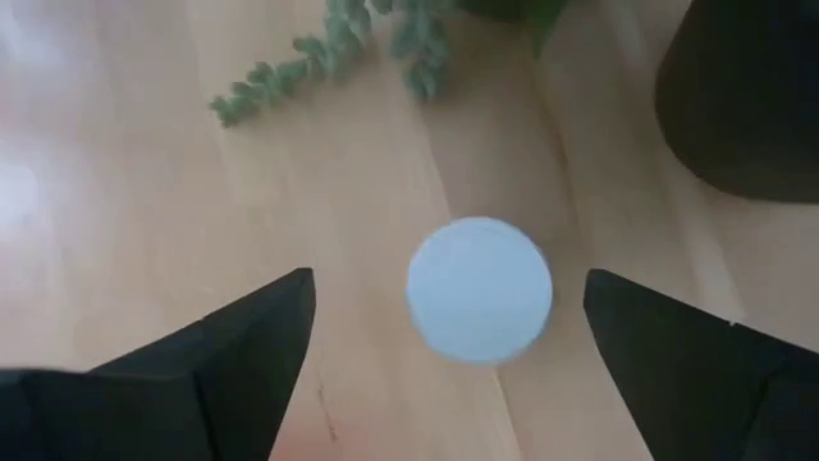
The white pill bottle — depth?
Options: 5.9 centimetres | 8.8 centimetres | 13.3 centimetres | 20.1 centimetres
8.8 centimetres
how far is it the black plant pot at (750, 88) to the white pill bottle at (480, 288)
Options: 1.3 centimetres | 8.9 centimetres | 4.7 centimetres | 2.5 centimetres
8.9 centimetres
How far away does the black plant pot sit from the point where this was shot?
Options: 21.4 centimetres | 43.5 centimetres | 88.5 centimetres | 10.5 centimetres
10.5 centimetres
